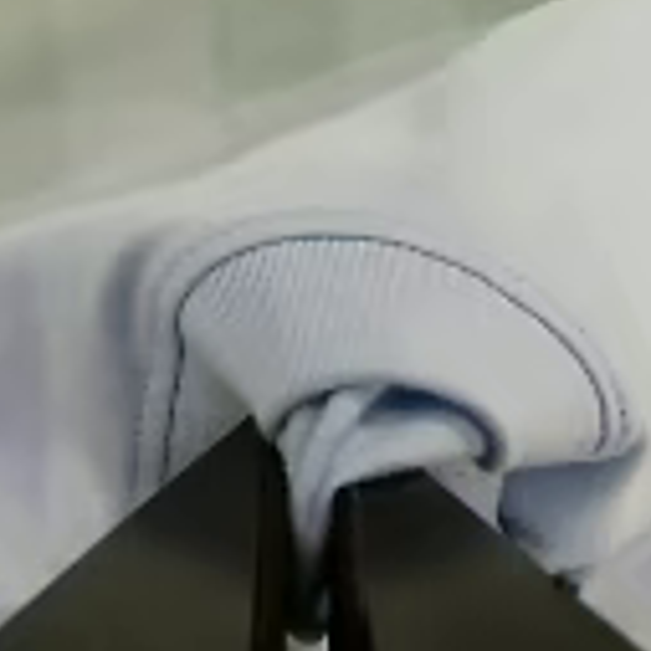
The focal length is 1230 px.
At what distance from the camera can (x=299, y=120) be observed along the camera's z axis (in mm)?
311

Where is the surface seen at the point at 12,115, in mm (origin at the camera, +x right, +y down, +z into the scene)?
(-70, -47, 272)

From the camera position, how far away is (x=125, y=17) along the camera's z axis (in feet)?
0.938

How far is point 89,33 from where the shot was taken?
11.08 inches

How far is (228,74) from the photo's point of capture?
0.984 feet

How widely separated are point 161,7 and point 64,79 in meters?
0.031

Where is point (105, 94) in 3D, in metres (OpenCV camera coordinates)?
(-0.051, -0.054, 0.284)

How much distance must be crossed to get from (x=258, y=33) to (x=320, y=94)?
2.3 centimetres

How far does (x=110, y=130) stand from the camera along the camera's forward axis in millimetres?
284

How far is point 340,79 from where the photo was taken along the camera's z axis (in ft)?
1.041

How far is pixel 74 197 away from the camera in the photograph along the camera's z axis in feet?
0.918

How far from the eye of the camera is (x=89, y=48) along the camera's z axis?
0.282 meters

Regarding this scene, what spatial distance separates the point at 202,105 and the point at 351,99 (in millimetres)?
43

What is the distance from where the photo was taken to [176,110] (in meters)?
0.293

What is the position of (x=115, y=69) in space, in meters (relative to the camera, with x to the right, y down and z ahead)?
(-0.049, -0.060, 0.285)
